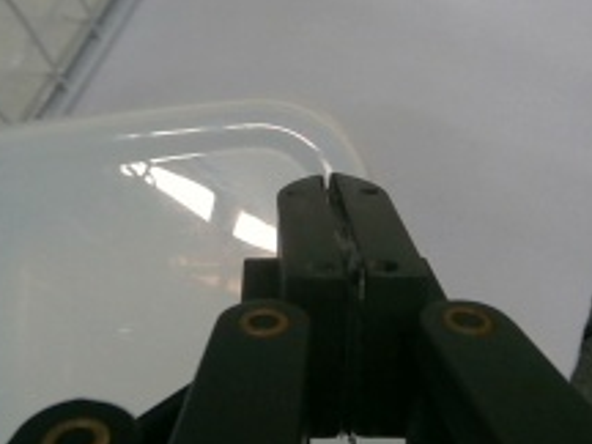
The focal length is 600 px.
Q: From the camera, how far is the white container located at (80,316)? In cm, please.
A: About 20.2 centimeters.
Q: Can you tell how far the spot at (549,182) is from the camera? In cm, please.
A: Approximately 21.5 centimeters.
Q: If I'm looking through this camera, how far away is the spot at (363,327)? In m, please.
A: That's 0.081 meters.
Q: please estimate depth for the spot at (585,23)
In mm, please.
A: The camera is 234 millimeters from the spot at (585,23).
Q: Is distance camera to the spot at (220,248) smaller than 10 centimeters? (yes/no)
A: No
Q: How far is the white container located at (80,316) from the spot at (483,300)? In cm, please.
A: Approximately 13.6 centimeters.
